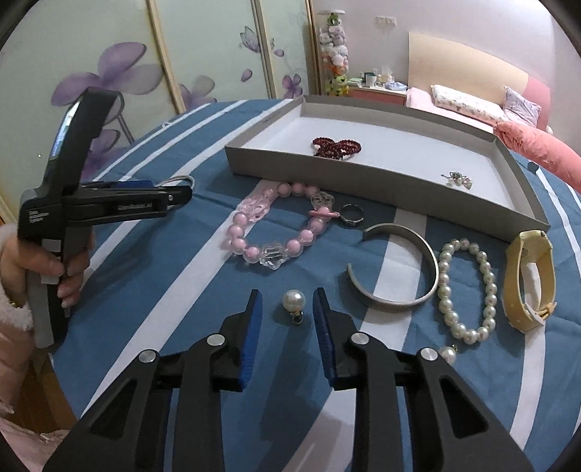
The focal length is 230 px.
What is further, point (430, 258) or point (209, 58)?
point (209, 58)

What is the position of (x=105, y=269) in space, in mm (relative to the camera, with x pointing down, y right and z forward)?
(32, -181, 172)

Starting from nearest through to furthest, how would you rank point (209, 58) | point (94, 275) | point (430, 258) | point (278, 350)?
point (278, 350)
point (430, 258)
point (94, 275)
point (209, 58)

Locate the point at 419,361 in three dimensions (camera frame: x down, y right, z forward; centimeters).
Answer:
(4.2, 4.4, 6.1)

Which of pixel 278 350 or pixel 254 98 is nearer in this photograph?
pixel 278 350

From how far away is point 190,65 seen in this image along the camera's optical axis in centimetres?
79.1

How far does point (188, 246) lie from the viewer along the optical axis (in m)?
0.178

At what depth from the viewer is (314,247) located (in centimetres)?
16.3

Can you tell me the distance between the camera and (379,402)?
0.153 feet

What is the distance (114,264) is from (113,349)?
89 mm

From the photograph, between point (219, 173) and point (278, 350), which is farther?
point (219, 173)

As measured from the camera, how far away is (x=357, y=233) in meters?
0.167

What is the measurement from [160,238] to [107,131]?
75.5 centimetres

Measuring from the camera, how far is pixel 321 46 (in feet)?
4.954

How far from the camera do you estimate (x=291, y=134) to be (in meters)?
0.296

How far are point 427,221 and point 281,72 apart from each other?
170.9cm

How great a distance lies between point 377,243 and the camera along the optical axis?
15.8cm

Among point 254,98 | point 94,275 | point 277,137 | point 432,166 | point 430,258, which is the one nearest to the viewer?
point 430,258

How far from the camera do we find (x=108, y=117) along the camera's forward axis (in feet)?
1.798

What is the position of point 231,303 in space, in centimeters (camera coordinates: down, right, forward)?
(4.3, -3.8, 14.1)

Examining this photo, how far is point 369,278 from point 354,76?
2.284m

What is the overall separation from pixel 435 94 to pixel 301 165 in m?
1.815

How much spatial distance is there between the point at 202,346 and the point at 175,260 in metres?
0.119
